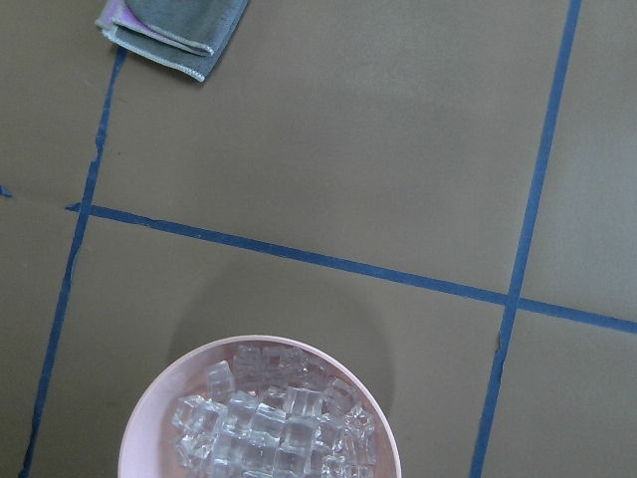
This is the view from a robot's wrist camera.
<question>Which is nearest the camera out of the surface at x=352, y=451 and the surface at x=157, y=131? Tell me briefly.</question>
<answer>Should be the surface at x=352, y=451.</answer>
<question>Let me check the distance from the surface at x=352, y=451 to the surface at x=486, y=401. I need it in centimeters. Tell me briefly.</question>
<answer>Approximately 13.1 cm.</answer>
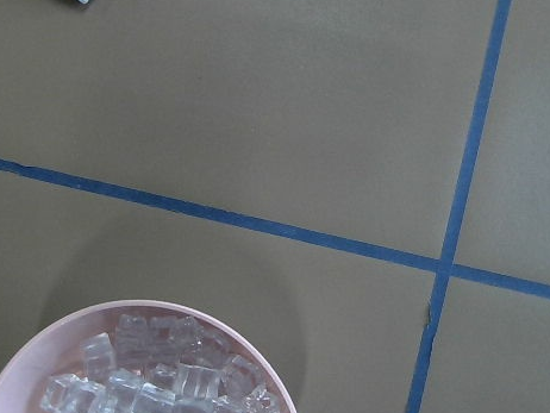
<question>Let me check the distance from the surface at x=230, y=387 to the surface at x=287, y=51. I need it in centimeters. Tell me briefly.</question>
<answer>Approximately 25.4 cm.</answer>
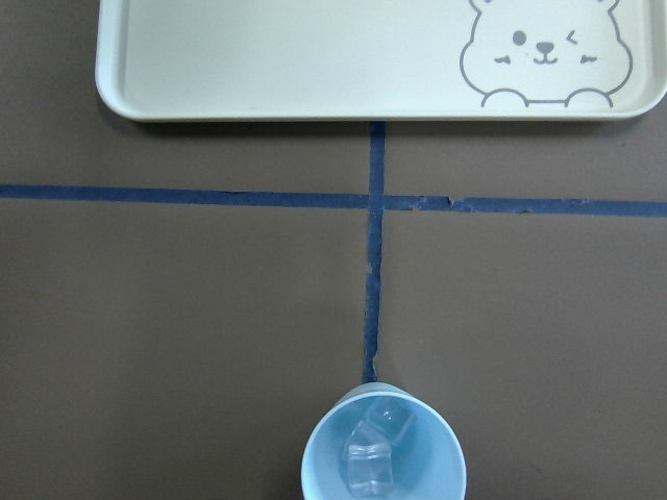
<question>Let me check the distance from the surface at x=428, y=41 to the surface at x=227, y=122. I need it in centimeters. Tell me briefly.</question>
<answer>Approximately 14.9 cm.</answer>
